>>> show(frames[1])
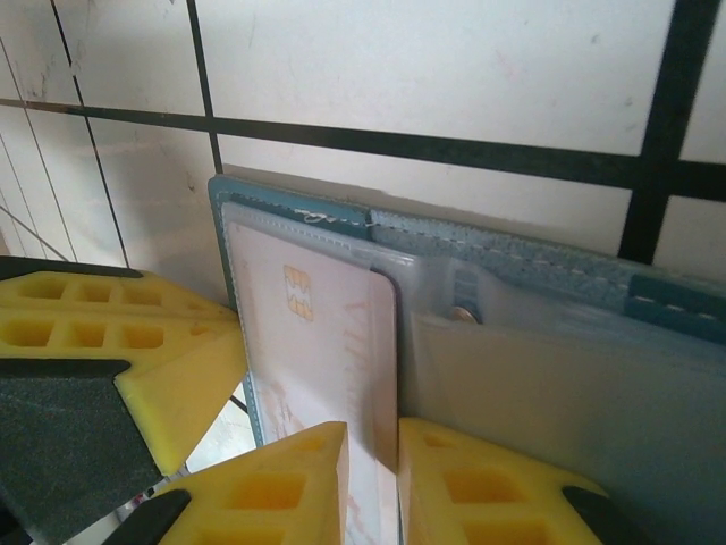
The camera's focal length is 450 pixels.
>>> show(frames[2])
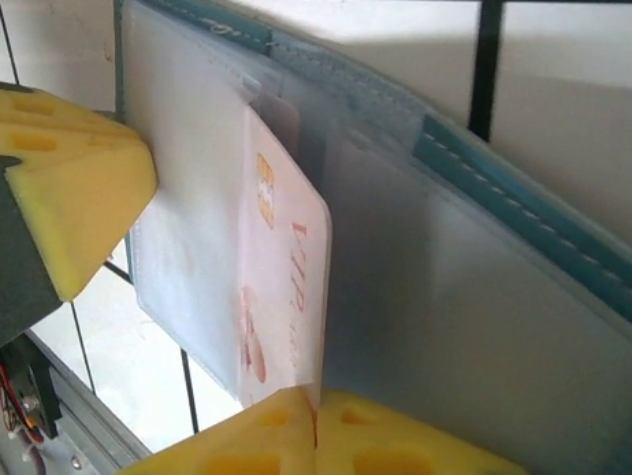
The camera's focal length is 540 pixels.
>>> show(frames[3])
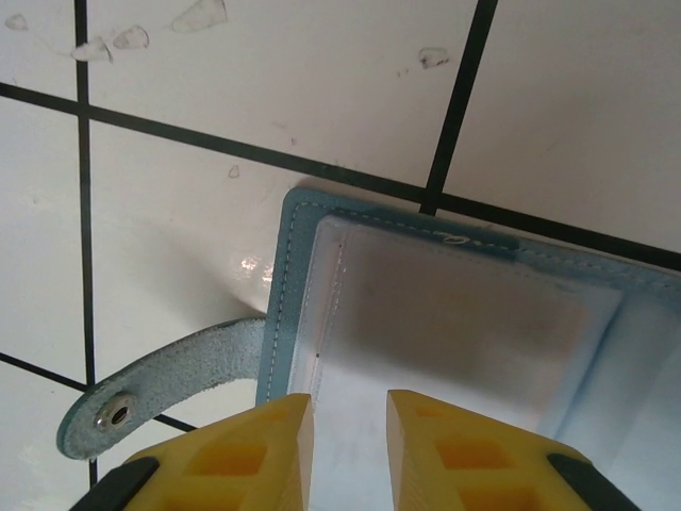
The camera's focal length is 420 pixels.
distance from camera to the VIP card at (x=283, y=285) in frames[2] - 9.8 cm
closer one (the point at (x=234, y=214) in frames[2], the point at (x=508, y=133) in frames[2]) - The point at (x=508, y=133) in frames[2]
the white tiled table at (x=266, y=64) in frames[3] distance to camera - 10.1 cm
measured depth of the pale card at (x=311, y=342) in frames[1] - 10.2 cm
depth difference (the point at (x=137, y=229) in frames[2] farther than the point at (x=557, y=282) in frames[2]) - 8.9 cm
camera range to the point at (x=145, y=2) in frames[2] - 12.8 cm
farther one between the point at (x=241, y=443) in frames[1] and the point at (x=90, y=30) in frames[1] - The point at (x=241, y=443) in frames[1]
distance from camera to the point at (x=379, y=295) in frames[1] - 8.1 cm
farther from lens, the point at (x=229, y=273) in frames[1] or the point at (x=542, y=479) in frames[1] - The point at (x=229, y=273) in frames[1]
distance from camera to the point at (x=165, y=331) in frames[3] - 13.6 cm
